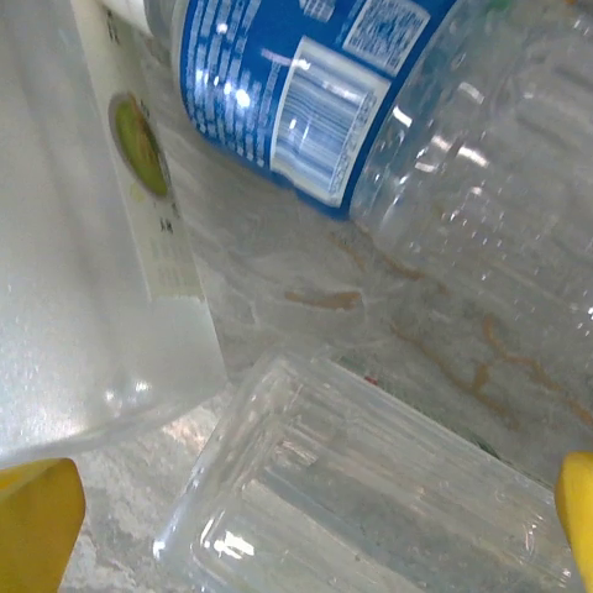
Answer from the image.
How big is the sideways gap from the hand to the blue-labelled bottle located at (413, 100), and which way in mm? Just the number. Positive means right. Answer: +17
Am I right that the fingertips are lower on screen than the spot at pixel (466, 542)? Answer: no
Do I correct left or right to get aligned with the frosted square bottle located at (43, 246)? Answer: left
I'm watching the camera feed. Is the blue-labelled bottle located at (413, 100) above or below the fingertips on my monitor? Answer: above
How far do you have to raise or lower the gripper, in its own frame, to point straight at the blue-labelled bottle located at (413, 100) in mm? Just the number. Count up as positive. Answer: +67
